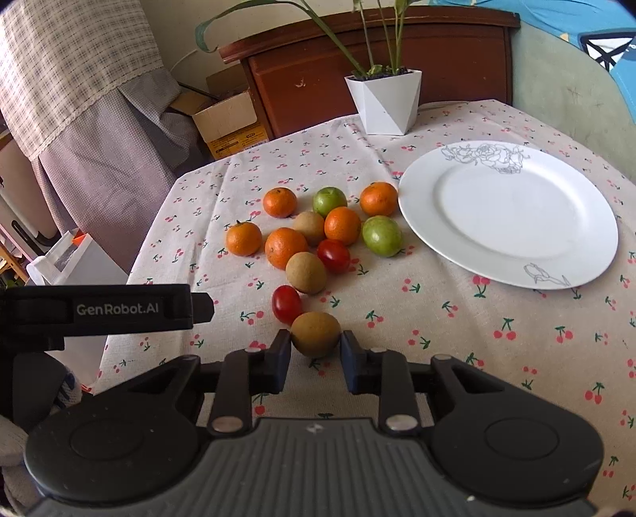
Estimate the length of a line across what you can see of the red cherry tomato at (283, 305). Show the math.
True span: about 2.1 cm
Endpoints: (274, 314), (298, 293)
Span in the image = sqrt((298 - 274)^2 + (314 - 293)^2) = 32 px
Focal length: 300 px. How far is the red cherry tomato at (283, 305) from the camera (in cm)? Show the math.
Depth = focal length * true span / span in the image = 300 * 2.1 / 32 = 19.7 cm
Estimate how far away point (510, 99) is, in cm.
39.1
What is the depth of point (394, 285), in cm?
18.9
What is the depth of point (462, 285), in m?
0.175
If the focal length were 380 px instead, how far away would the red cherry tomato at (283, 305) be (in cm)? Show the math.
Depth = focal length * true span / span in the image = 380 * 2.1 / 32 = 24.9 cm
